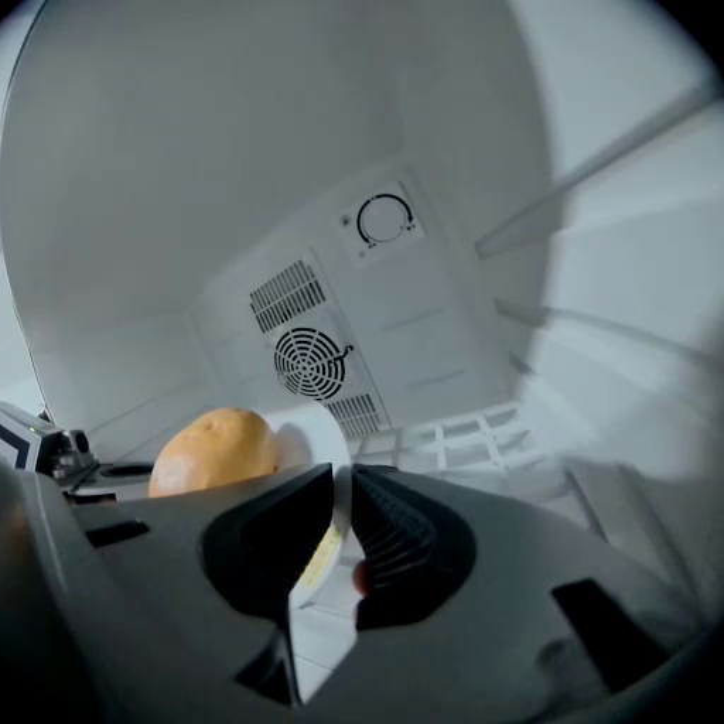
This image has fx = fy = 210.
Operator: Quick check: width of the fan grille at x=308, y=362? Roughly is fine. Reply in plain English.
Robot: My estimate is 8 cm.
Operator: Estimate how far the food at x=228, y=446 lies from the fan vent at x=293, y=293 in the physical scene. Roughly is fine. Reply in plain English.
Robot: Somewhere around 15 cm.
